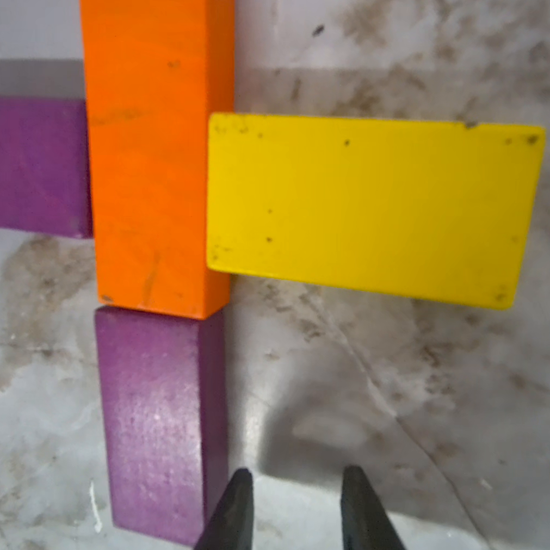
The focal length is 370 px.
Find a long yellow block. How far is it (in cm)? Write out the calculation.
Pixel: (391, 207)
Edges: (207, 204), (530, 218)
Size in pixels = sqrt((530 - 207)^2 + (218 - 204)^2) = 323 px
Actual size: about 6.0 cm
Distance = focal length * actual size / size in pixels = 370 * 6.0 / 323 = 6.9 cm
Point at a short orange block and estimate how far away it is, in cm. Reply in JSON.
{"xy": [155, 1], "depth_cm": 7.1}
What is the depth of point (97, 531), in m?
0.12
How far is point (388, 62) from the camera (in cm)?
7.6
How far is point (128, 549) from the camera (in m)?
0.12
